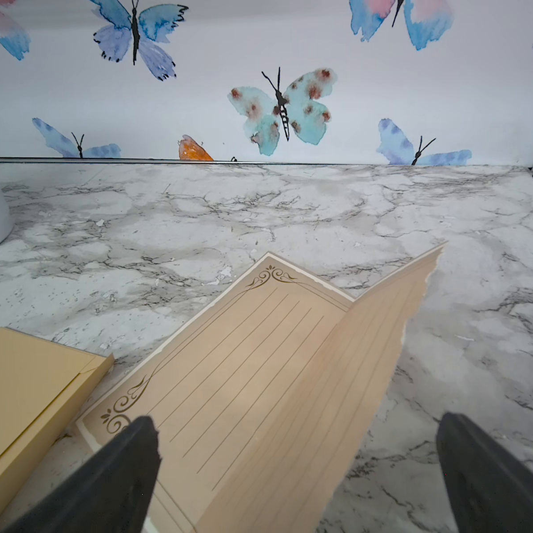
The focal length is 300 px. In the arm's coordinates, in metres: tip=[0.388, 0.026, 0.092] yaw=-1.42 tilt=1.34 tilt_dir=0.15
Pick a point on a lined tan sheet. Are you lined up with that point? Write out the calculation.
Lined tan sheet: pixel (261, 387)
Spot straight below the gripper: (297, 512)
Gap right in the picture ≈ -0.023 m
Gap up in the picture ≈ 0.061 m
Picture right, in the arm's axes = (cos(yaw), sin(yaw)) = (cos(-1.42), sin(-1.42)) = (0.150, -0.989)
Picture up, in the arm's axes = (-sin(yaw), cos(yaw)) = (0.989, 0.150)
Move = gap right × picture right + gap up × picture up = -0.023 × (0.150, -0.989) + 0.061 × (0.989, 0.150) = (0.057, 0.032) m
Goal = tip + move = (0.388, 0.026) + (0.057, 0.032) = (0.445, 0.058) m
Distance to move = √(0.057² + 0.032²) = 0.065 m
Lined up (within 0.02 m)? 0.065 ≥ 0.02, so no
